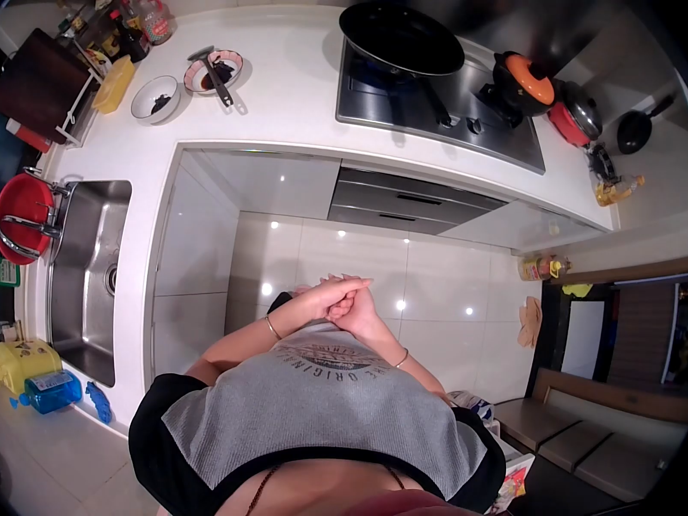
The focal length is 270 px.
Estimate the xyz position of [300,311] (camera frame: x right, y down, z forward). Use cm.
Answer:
(-7.1, 8.9, 42.6)

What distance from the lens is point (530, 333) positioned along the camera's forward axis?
1.61m

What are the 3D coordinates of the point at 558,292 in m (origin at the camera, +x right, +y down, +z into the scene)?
(1.862, 0.316, 1.711)

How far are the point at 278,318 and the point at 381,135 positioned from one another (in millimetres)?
495

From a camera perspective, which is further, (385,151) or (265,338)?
(385,151)

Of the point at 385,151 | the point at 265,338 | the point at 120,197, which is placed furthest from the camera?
the point at 120,197

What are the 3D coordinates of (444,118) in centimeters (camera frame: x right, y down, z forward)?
(18.9, -25.3, 41.1)

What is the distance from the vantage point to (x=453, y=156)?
0.63 m

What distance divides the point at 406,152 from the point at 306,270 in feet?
3.03

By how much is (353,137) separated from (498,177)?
1.444 ft

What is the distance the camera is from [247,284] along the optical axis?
1.31 m

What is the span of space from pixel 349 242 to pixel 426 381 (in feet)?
3.59

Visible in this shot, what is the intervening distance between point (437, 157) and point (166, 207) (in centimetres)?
71.5

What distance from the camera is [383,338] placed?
425 mm

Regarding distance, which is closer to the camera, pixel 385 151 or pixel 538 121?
pixel 385 151

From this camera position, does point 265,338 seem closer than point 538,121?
Yes

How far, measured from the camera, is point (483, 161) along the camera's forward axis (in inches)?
24.99

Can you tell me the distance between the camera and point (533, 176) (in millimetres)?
669

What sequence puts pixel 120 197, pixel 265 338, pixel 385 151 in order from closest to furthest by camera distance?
pixel 265 338 < pixel 385 151 < pixel 120 197

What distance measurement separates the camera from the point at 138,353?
47.5 cm

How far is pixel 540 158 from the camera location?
2.266 ft

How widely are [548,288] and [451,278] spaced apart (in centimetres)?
105.7

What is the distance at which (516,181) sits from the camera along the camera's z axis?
2.203 ft
